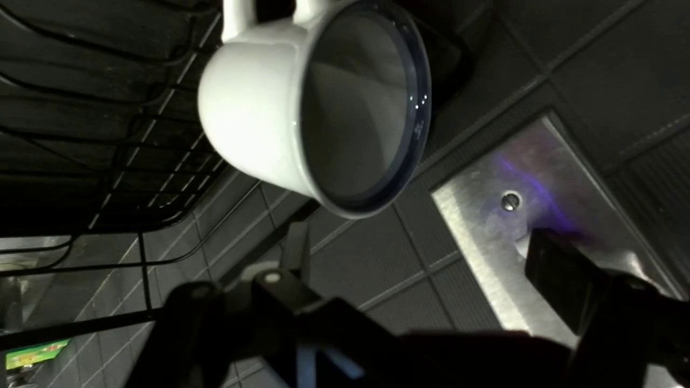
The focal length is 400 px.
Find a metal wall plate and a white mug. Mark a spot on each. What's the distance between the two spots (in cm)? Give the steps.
Metal wall plate: pixel (474, 209), depth: about 18.6 cm
White mug: pixel (254, 108), depth: about 15.6 cm
Difference across the image: about 10.5 cm
Depth difference = 18.6 - 15.6 = 3.0 cm
Straight-line distance = sqrt(difference across the image^2 + depth difference^2) = sqrt(10.5^2 + 3.0^2) = 10.9 cm
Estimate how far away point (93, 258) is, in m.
0.458
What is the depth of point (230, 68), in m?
0.173
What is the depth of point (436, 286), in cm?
20.2
